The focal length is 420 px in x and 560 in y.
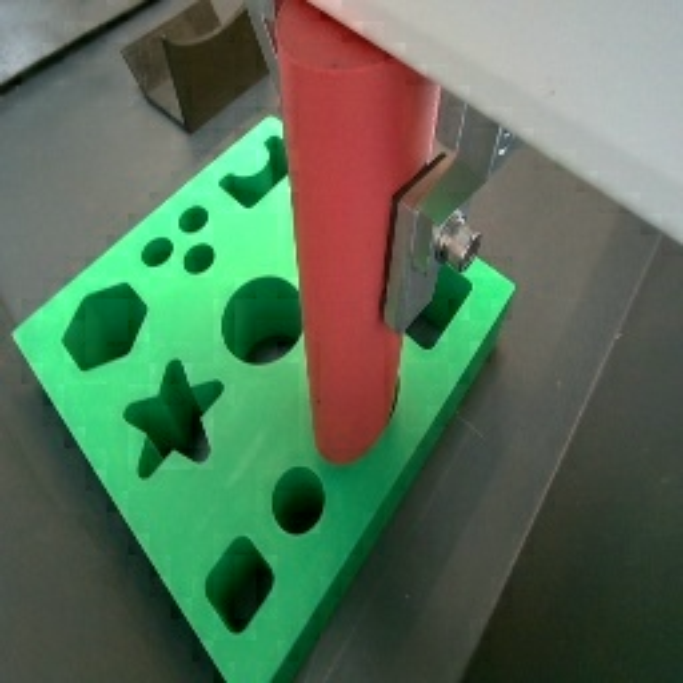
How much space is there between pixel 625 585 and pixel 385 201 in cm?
14.8

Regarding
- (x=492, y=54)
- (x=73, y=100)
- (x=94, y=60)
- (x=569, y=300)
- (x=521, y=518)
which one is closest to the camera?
(x=492, y=54)

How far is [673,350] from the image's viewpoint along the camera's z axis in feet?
0.751

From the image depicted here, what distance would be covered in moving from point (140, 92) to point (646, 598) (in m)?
0.550

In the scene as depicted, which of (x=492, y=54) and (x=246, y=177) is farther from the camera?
(x=246, y=177)

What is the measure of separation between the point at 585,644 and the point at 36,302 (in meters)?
0.405

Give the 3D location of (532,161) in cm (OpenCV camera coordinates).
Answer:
(18.9, -13.1, 39.4)

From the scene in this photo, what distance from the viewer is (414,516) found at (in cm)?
25.4

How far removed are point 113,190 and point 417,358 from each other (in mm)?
327

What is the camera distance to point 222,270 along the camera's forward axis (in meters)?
0.281

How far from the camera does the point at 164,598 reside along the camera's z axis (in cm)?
22.1

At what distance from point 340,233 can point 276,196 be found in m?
0.210

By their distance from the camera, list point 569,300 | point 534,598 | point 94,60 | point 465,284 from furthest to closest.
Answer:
point 94,60 > point 569,300 > point 465,284 > point 534,598

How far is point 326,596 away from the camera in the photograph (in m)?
0.197

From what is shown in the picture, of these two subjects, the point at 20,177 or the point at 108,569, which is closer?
the point at 108,569

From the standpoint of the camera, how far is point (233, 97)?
0.458 meters

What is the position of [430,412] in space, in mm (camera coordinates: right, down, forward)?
(53, 28, 229)

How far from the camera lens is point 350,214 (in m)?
0.111

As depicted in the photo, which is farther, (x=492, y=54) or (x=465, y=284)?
(x=465, y=284)

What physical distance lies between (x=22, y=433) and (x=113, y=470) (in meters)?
0.084

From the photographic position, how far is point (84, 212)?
389 mm

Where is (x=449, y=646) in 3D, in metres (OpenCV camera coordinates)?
(0.062, 0.122, 0.222)

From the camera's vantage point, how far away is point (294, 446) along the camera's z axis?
223mm
